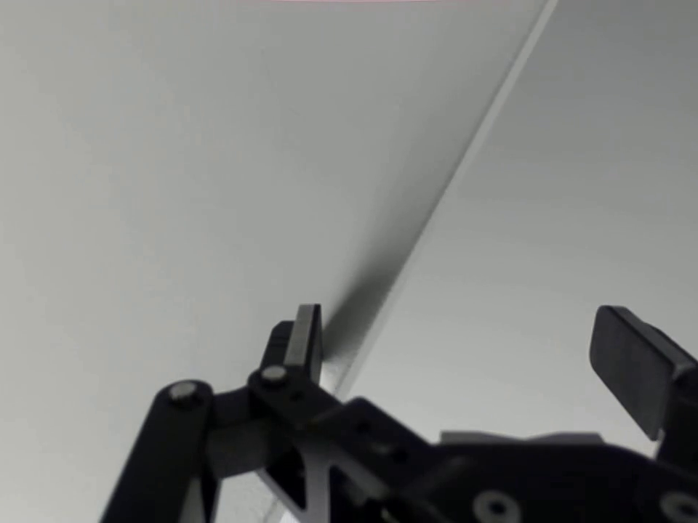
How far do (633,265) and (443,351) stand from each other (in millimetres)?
326

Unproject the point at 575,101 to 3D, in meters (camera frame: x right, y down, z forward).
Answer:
(0.313, -0.222, 0.683)

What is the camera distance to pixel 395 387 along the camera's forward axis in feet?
2.109

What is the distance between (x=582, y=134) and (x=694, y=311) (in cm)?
34.9

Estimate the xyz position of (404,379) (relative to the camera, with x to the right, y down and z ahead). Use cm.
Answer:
(7.3, 15.4, 64.6)

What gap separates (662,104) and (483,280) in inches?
15.67

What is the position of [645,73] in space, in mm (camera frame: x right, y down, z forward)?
(435, -277, 723)

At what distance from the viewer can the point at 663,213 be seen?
0.745 metres

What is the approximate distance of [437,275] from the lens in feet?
2.101

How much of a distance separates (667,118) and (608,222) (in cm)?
19.3

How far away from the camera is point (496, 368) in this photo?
679 mm

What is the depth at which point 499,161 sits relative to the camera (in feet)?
2.118

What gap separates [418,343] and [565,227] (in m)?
0.265

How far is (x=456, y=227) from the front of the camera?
64.0 centimetres

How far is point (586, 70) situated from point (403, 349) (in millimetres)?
463

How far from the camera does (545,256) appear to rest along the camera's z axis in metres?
0.682

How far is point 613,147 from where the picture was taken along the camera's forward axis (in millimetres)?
709

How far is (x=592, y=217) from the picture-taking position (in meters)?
0.702
